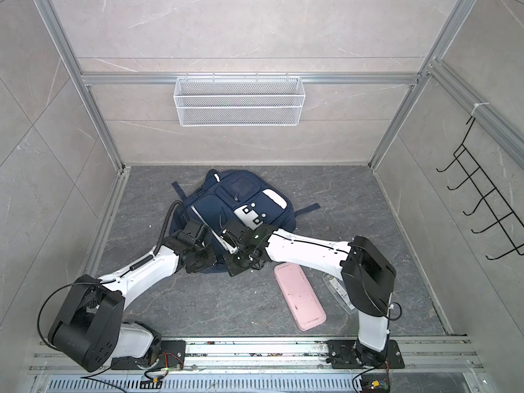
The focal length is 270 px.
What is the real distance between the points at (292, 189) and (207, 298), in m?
0.569
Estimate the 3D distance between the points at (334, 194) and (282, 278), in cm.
46.5
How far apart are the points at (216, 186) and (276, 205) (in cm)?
25.6
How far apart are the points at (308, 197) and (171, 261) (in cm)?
70.9
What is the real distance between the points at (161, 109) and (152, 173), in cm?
30.9
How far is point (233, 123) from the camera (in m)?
0.964
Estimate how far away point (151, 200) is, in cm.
110.7
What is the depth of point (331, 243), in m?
0.535
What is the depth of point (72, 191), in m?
0.920
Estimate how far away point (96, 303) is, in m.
0.474
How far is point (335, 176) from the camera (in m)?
1.195
